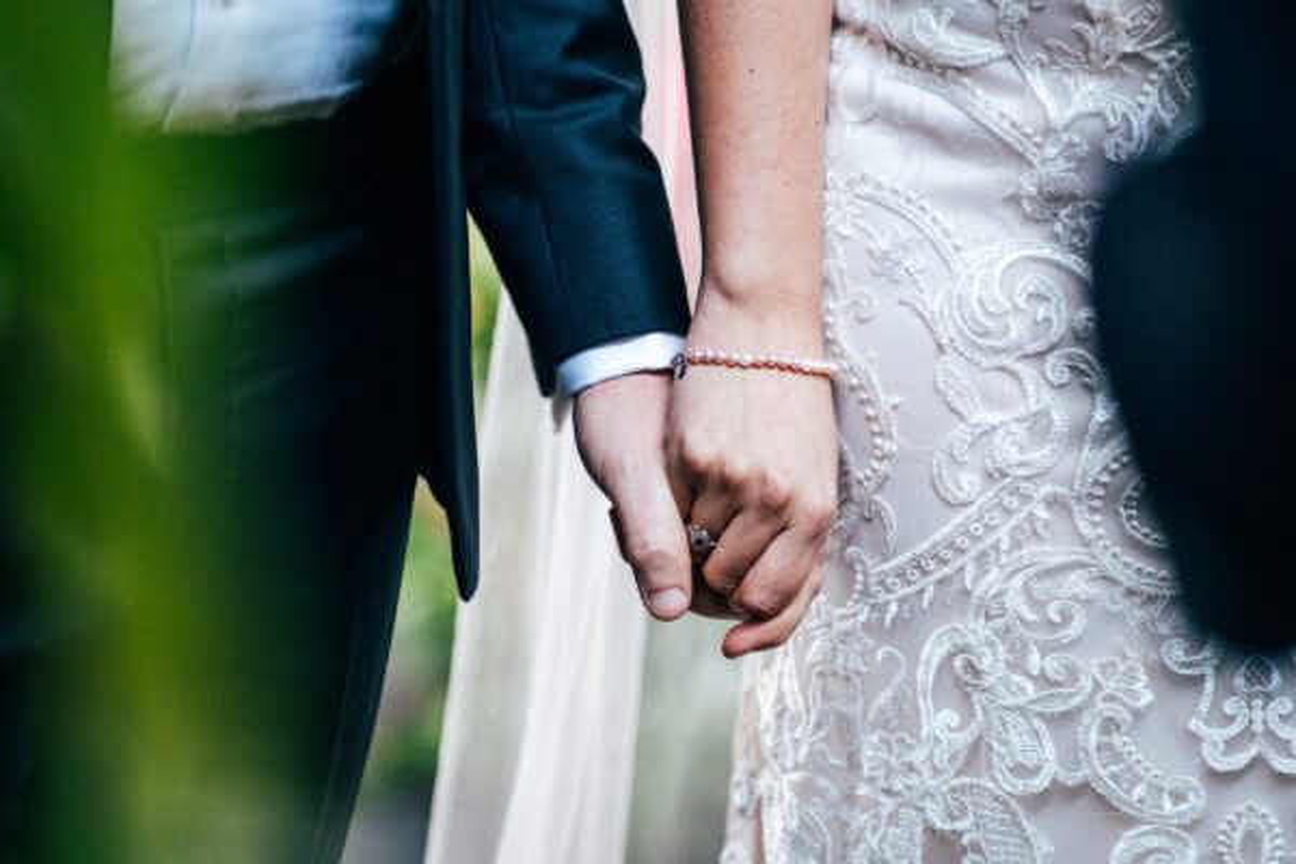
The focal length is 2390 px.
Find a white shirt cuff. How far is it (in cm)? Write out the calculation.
Position in the image: (616, 361)
Edges: (558, 379), (683, 340)
Size in the image = √((683 - 558)² + (379 - 340)²) = 131 px
True size ≈ 5.4 cm
Distance = focal length · true size / size in the image = 2390 · 5.4 / 131 = 98.5 cm
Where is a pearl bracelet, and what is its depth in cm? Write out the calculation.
Position in the image: (752, 363)
Edges: (670, 361), (834, 368)
Size in the image = √((834 - 670)² + (368 - 361)²) = 164 px
True size ≈ 6.6 cm
Distance = focal length · true size / size in the image = 2390 · 6.6 / 164 = 96.2 cm
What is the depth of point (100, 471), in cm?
46.4
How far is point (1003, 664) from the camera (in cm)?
93.9
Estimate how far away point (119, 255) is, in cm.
45.4
